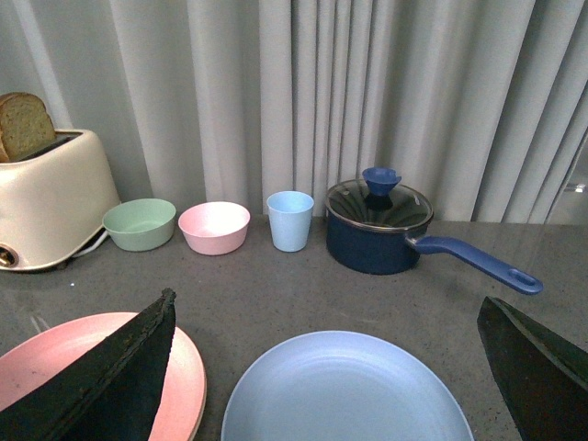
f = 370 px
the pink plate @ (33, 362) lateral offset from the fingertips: Left by 28.3 centimetres.
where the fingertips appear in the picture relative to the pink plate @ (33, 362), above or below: Above.
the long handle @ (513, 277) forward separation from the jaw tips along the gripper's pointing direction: 25.1 centimetres.
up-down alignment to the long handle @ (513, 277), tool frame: Down by 18.8 centimetres.
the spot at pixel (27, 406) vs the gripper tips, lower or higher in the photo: Lower.
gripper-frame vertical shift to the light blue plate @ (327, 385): Down by 27.2 centimetres.
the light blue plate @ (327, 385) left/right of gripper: Right.
